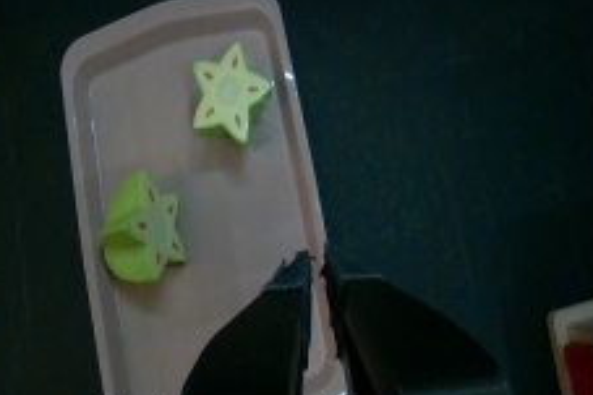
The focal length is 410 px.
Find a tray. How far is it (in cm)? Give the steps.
Position in the image: (131, 92)
Edges: (81, 250), (319, 214)
Span in the image = √((319 - 81)² + (250 - 214)²) = 241 px
True span ≈ 14.8 cm
Distance from the camera = focal length × true span / span in the image = 410 × 14.8 / 241 = 25.2 cm
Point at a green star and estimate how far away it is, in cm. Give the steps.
Position in the image: (231, 92)
Edges: (205, 92), (270, 92)
Span in the image = 270 - 205 = 65 px
True span ≈ 3.9 cm
Distance from the camera = focal length × true span / span in the image = 410 × 3.9 / 65 = 24.6 cm
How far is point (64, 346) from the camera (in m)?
0.251
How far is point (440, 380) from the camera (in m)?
0.073
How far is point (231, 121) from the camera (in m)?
0.240
